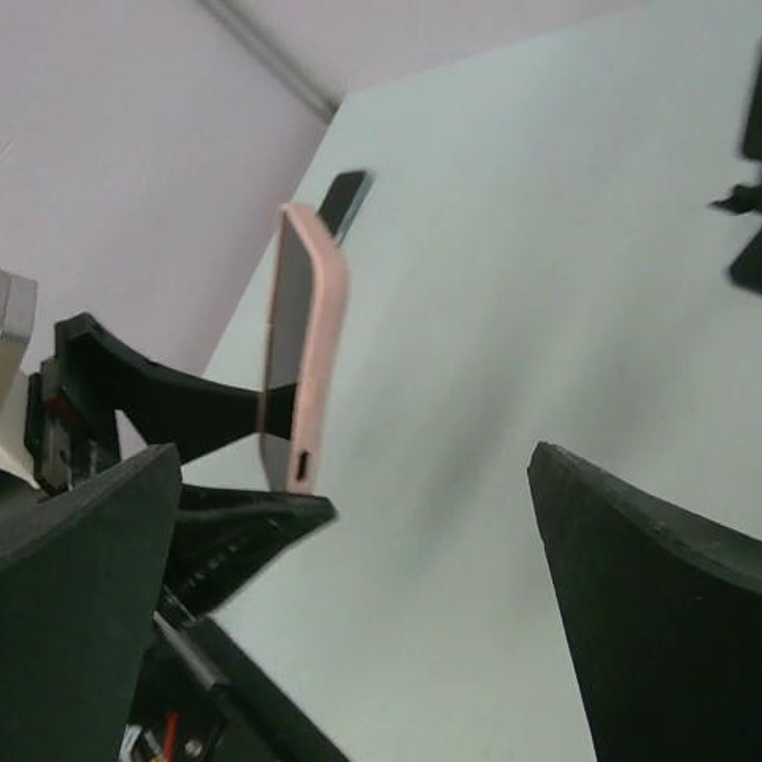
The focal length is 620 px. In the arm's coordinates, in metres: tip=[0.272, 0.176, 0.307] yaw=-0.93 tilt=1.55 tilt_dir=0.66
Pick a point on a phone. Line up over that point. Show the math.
Phone: at (311, 273)
Spot straight below the gripper: (728, 672)
Error right in the image ≈ -0.033 m
Error up in the image ≈ 0.100 m
Image right, in the arm's axes = (cos(yaw), sin(yaw)) = (cos(-0.93), sin(-0.93)) = (0.598, -0.802)
Image up, in the arm's axes = (-sin(yaw), cos(yaw)) = (0.802, 0.598)
Move = error right × image right + error up × image up = -0.033 × (0.598, -0.802) + 0.100 × (0.802, 0.598) = (0.060, 0.086) m
Goal = tip + move = (0.272, 0.176) + (0.060, 0.086) = (0.332, 0.262) m
Length of the move = √(0.060² + 0.086²) = 0.105 m
Already lined up (within 0.02 m)? 0.105 ≥ 0.02, so no
